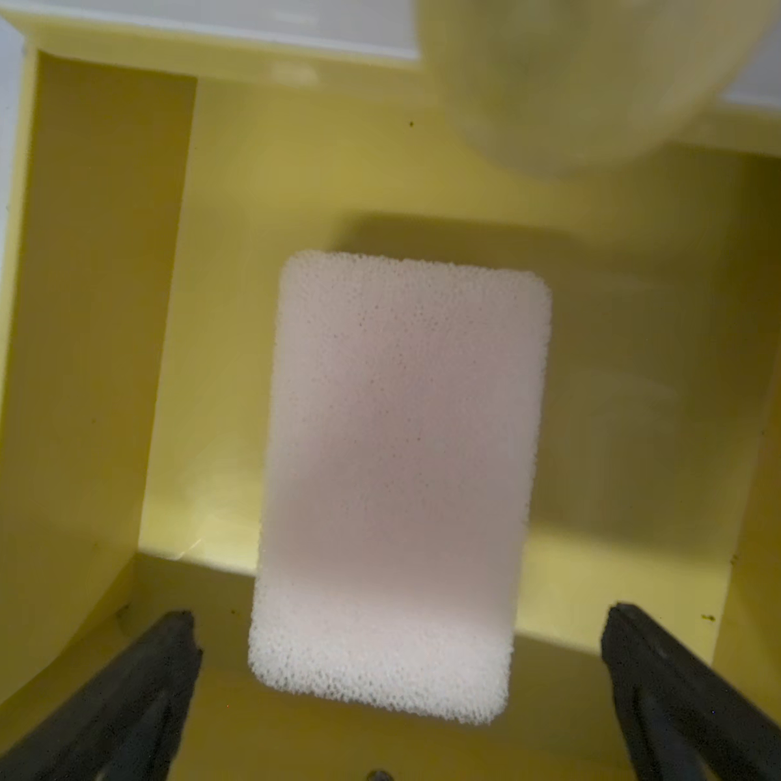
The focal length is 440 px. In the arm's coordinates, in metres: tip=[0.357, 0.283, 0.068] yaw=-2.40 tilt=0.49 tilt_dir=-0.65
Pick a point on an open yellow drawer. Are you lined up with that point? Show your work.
Open yellow drawer: pixel (82, 338)
Where the gripper would land: (406, 589)
Offset right in the image ≈ -0.082 m
Offset up in the image ≈ 0.062 m
Image right, in the arm's axes = (cos(yaw), sin(yaw)) = (cos(-2.40), sin(-2.40)) = (-0.737, -0.675)
Image up, in the arm's axes = (-sin(yaw), cos(yaw)) = (0.675, -0.737)
Move = offset right × image right + offset up × image up = -0.082 × (-0.737, -0.675) + 0.062 × (0.675, -0.737) = (0.102, 0.010) m
Goal = tip + move = (0.357, 0.283) + (0.102, 0.010) = (0.459, 0.293) m
Length of the move = √(0.102² + 0.010²) = 0.102 m
Lined up (within 0.02 m)? 0.102 ≥ 0.02, so no
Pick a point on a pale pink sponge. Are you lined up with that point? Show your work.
Pale pink sponge: pixel (401, 473)
Where the gripper would land: (406, 589)
Offset right in the image ≈ -0.002 m
Offset up in the image ≈ 0.029 m
Image right, in the arm's axes = (cos(yaw), sin(yaw)) = (cos(-2.40), sin(-2.40)) = (-0.737, -0.675)
Image up, in the arm's axes = (-sin(yaw), cos(yaw)) = (0.675, -0.737)
Move = offset right × image right + offset up × image up = -0.002 × (-0.737, -0.675) + 0.029 × (0.675, -0.737) = (0.021, -0.020) m
Goal = tip + move = (0.357, 0.283) + (0.021, -0.020) = (0.378, 0.263) m
Length of the move = √(0.021² + (-0.020)²) = 0.029 m
Lined up (within 0.02 m)? 0.029 ≥ 0.02, so no
